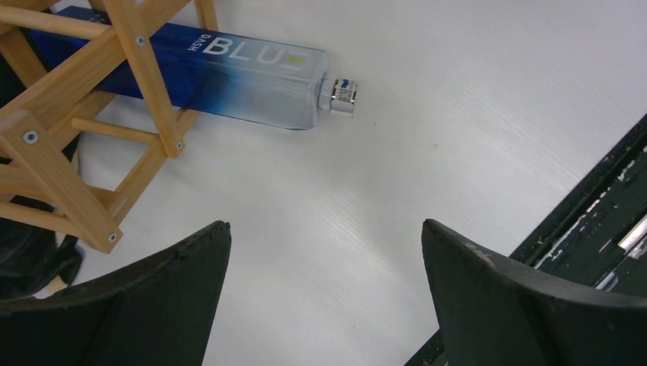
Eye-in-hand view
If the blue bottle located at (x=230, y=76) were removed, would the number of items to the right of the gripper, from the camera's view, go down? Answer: No
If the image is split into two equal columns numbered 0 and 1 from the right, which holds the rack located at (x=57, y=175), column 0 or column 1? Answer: Column 1
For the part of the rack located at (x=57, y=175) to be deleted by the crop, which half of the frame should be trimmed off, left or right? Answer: Left
